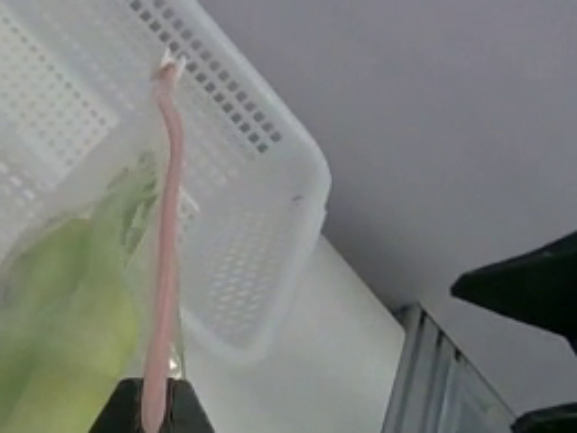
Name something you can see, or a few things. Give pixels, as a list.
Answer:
- zip-top bag (38, 389)

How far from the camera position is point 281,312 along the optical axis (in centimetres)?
55.9

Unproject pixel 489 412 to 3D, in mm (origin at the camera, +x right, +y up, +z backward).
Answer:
(213, -211, -955)

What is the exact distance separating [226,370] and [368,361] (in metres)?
0.203

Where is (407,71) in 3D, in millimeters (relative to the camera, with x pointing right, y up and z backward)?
(104, 129, -816)

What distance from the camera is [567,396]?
965 millimetres

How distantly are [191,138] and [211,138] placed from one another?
0.053 feet

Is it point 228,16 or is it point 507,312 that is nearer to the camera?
point 507,312

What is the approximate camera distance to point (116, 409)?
0.122 metres

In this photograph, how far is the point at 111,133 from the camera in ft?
2.162

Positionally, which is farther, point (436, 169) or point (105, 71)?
point (436, 169)

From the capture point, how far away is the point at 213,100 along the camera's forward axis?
0.688 metres

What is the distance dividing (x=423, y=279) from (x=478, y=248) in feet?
0.215

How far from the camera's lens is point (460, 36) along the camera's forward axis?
2.595 feet

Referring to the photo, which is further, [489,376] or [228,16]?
[489,376]

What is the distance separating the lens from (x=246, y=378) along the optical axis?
66.8 cm

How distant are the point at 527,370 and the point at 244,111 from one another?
463 millimetres

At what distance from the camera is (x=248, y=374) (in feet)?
2.205
